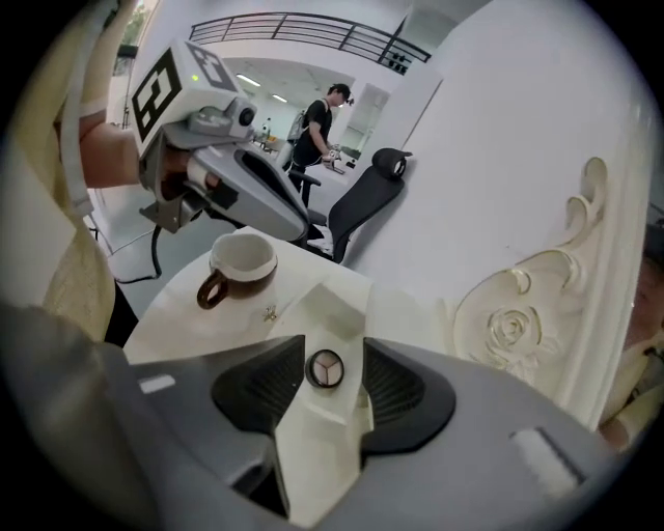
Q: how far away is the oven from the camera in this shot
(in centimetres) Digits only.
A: Not in view.
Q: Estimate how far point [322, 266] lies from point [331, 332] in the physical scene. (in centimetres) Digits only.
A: 15.8
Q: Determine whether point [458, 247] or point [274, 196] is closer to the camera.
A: point [274, 196]
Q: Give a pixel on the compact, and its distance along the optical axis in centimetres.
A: [324, 369], 17.3 cm
